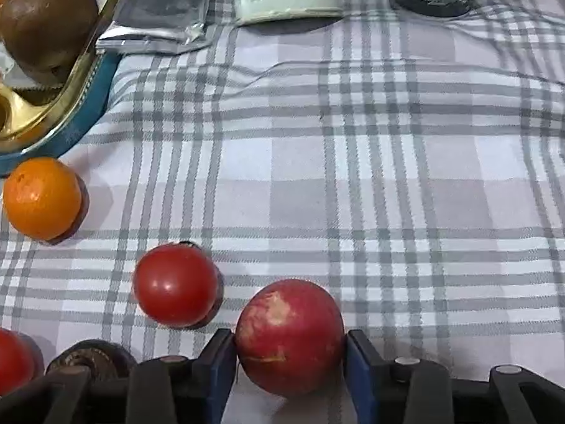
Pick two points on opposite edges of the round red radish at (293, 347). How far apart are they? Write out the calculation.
Real size ≈ 3.4 cm
Opposite edges: (272, 283), (309, 393)
Apparent size = √((309 − 272)² + (393 − 283)²) = 116 px
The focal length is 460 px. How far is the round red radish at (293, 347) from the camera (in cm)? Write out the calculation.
Distance from the camera = focal length × real size / apparent size = 460 × 3.4 / 116 = 13.5 cm
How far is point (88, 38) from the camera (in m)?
0.231
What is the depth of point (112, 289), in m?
0.197
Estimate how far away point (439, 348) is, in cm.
17.0
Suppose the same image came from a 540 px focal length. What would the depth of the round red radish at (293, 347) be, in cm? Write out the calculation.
Distance from the camera = focal length × real size / apparent size = 540 × 3.4 / 116 = 15.8 cm
